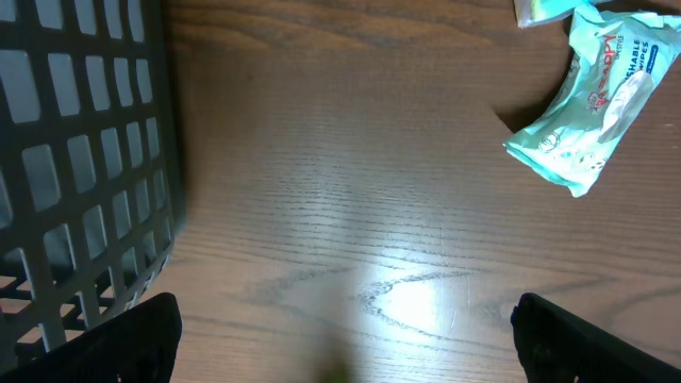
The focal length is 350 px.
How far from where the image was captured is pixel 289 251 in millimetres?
306

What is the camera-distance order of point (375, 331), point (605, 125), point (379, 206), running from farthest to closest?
point (375, 331), point (379, 206), point (605, 125)

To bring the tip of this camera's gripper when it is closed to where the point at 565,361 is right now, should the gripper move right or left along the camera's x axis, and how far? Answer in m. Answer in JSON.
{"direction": "right", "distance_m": 0.047}

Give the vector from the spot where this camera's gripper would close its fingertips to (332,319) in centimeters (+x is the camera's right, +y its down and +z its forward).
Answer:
(-0.9, 8.6, 23.0)

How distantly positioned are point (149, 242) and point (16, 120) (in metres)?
0.120

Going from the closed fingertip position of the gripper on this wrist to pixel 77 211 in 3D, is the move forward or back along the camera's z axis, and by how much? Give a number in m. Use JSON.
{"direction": "forward", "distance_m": 0.065}

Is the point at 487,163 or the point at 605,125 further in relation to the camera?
the point at 487,163

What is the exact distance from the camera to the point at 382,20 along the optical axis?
0.241m

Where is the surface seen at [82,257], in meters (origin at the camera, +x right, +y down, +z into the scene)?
(-0.125, 0.031, 0.164)

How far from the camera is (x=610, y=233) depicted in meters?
0.274

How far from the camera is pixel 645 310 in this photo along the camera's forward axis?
292 millimetres

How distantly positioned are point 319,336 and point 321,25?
0.274 meters

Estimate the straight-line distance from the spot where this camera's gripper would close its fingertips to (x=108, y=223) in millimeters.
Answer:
155

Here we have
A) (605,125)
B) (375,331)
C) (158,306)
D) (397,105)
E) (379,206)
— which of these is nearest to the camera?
(158,306)

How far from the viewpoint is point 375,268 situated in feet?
0.997

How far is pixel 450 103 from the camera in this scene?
0.833ft

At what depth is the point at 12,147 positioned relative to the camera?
0.125 metres

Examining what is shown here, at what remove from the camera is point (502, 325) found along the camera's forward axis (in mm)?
310

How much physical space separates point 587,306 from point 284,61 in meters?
0.325

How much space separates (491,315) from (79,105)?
0.332 meters

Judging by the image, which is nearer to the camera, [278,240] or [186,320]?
[278,240]

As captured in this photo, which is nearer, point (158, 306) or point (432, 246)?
point (158, 306)

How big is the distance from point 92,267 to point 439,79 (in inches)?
9.53

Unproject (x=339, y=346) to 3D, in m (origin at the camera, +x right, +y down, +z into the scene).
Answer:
(-0.003, 0.150, 0.335)

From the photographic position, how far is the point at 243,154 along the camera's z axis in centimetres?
28.2

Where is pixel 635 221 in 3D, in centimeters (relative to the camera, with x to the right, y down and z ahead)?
(23.0, 2.3, 26.9)

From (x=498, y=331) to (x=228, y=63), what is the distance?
0.324 metres
